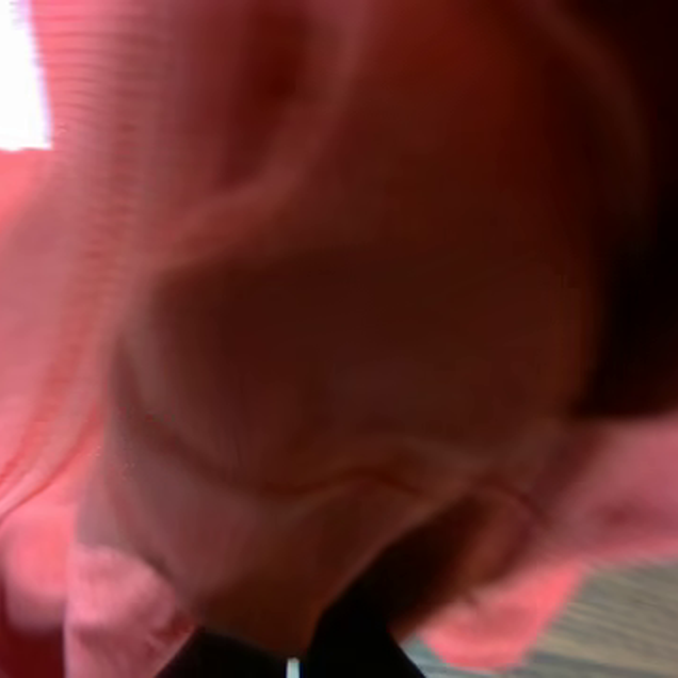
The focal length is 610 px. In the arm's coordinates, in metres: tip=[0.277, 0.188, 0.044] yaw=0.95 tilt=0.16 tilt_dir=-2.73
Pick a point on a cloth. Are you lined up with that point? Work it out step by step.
Cloth: pixel (398, 319)
Going straight down, the gripper lands at: (322, 407)
Gap right in the picture ≈ 0.015 m
Gap up in the picture ≈ 0.031 m
Picture right, in the arm's axes = (cos(yaw), sin(yaw)) = (cos(0.95), sin(0.95)) = (0.582, 0.813)
Picture up, in the arm's axes = (-sin(yaw), cos(yaw)) = (-0.813, 0.582)
Move = gap right × picture right + gap up × picture up = 0.015 × (0.582, 0.813) + 0.031 × (-0.813, 0.582) = (-0.016, 0.030) m
Goal = tip + move = (0.277, 0.188) + (-0.016, 0.030) = (0.261, 0.218) m
Length of the move = √((-0.016)² + 0.030²) = 0.034 m
Lined up (within 0.02 m)? 0.034 ≥ 0.02, so no
